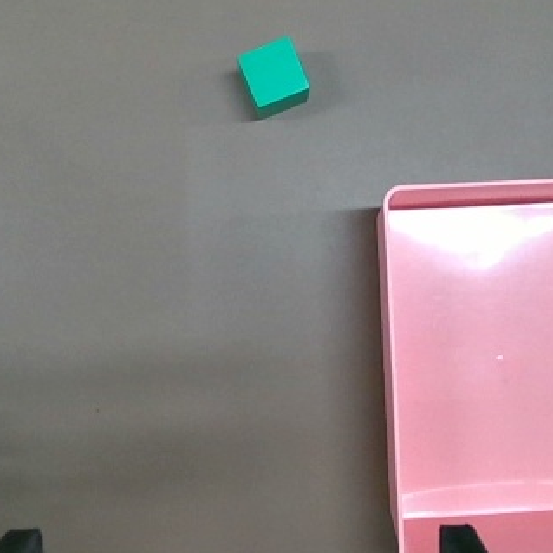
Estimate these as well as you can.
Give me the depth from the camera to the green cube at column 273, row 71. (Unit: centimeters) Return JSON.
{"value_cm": 58.5}

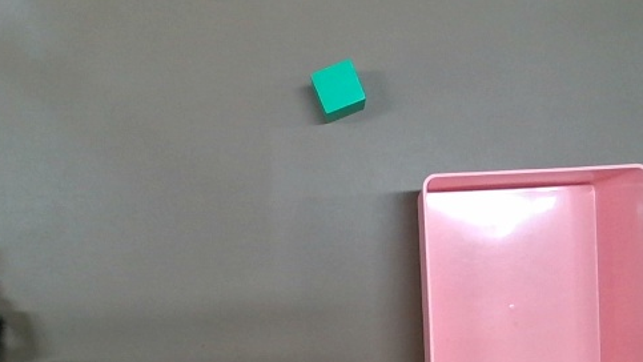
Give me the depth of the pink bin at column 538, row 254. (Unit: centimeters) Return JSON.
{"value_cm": 64.2}

